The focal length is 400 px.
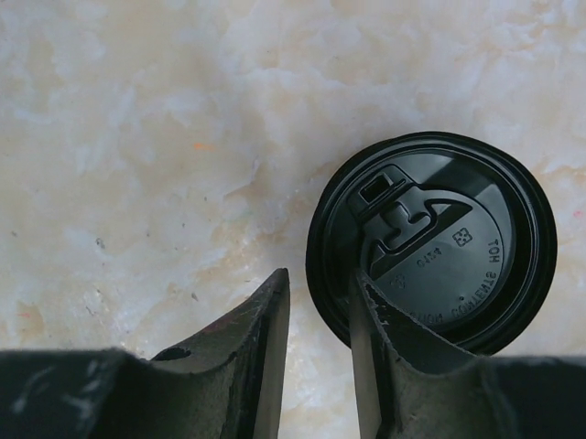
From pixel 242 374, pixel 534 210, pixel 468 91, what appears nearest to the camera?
pixel 242 374

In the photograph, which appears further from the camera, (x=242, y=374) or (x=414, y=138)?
(x=414, y=138)

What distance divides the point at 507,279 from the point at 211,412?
139mm

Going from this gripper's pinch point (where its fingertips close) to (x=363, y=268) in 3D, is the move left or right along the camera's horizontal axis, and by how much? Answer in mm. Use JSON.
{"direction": "right", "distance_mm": 19}

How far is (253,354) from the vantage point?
3.06 inches

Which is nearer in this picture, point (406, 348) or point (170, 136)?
point (406, 348)

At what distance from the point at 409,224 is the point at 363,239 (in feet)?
0.063

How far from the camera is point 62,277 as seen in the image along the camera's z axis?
0.727 ft

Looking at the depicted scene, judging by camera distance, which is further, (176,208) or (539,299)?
(176,208)

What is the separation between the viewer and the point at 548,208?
14.0 cm

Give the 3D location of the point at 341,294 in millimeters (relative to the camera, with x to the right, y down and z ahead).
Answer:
(21, 31, 163)

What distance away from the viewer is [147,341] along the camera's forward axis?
8.74 inches

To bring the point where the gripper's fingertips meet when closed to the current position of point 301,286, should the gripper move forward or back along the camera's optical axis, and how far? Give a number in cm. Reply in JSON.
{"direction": "forward", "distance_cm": 6.7}

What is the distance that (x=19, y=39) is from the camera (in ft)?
0.696

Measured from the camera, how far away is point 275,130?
0.209m

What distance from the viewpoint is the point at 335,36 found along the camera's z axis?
20.3 cm

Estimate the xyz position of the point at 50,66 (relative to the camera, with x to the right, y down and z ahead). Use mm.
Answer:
(-122, -78, 212)

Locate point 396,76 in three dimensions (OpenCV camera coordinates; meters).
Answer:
(0.055, -0.075, 0.203)

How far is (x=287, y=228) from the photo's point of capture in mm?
213

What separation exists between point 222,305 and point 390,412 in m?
0.166

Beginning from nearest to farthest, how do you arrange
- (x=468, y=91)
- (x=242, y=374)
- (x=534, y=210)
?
(x=242, y=374), (x=534, y=210), (x=468, y=91)

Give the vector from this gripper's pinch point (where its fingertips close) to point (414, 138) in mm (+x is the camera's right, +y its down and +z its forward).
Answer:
(37, -53, 1)

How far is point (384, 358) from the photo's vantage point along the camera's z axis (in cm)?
7.4

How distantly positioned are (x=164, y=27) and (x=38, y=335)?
17.6cm

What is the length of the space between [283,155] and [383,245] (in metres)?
0.079

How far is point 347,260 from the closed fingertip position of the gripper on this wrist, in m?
0.019

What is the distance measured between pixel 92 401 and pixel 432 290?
5.71 inches
